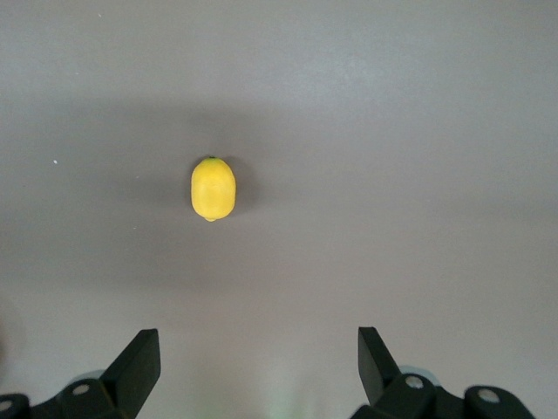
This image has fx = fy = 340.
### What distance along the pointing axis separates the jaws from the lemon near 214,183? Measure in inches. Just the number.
11.4

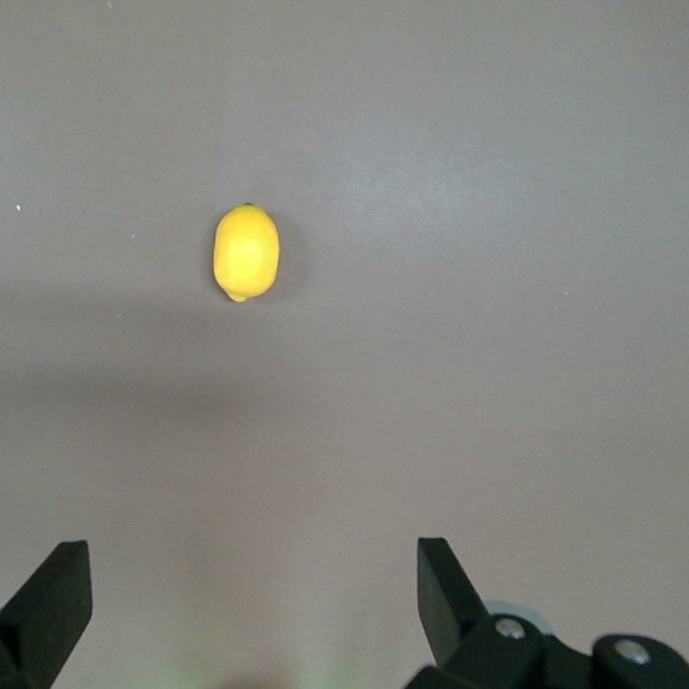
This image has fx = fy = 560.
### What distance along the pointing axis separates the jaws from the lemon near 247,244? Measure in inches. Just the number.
13.7

